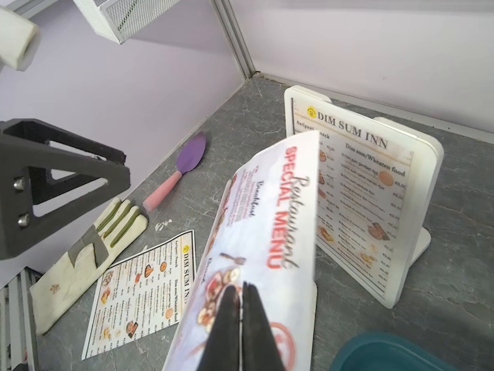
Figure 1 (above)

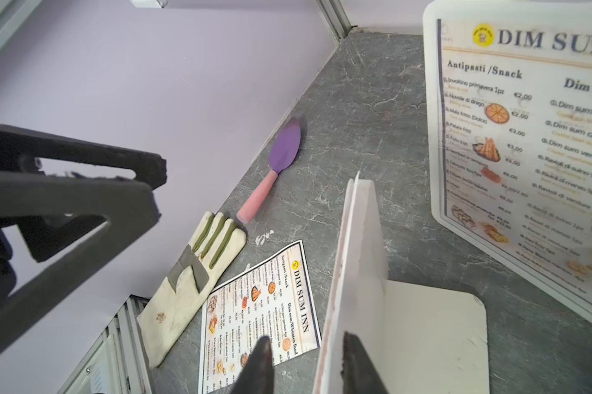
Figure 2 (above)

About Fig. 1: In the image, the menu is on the left.
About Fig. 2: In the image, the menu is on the right.
